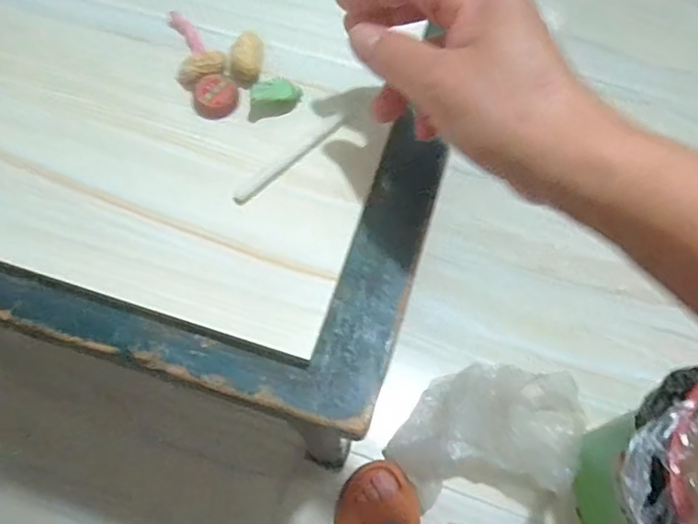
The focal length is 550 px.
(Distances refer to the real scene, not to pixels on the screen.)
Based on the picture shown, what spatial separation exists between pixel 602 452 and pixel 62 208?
2.362ft

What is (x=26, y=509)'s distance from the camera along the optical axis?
2.469 ft

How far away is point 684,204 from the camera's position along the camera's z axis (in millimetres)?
192

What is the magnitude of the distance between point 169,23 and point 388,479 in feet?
2.01

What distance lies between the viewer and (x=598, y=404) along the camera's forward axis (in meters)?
0.84

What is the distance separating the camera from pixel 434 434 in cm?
72.4

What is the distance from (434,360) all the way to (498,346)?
0.10 meters

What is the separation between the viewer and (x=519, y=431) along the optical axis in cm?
69.9

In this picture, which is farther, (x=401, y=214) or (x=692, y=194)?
(x=401, y=214)

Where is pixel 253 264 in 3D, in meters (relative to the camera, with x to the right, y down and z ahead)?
(-0.048, 0.001, 0.283)

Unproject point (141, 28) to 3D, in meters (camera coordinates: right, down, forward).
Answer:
(-0.126, -0.141, 0.338)

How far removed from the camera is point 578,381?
844mm

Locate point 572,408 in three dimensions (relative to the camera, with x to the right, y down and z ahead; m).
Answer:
(0.317, 0.208, 0.786)

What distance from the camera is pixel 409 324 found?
0.87m

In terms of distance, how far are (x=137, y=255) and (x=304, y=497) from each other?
588 millimetres

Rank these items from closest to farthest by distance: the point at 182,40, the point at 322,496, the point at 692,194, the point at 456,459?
the point at 692,194
the point at 182,40
the point at 456,459
the point at 322,496

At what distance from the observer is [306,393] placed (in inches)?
10.53

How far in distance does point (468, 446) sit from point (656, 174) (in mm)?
552

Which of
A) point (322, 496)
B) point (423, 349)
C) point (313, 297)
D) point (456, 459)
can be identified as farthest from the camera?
point (423, 349)

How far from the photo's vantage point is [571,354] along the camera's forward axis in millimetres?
839

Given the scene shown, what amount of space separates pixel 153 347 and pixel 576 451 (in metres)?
0.66

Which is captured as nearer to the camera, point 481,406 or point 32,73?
point 32,73

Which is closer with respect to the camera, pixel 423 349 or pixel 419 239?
pixel 419 239
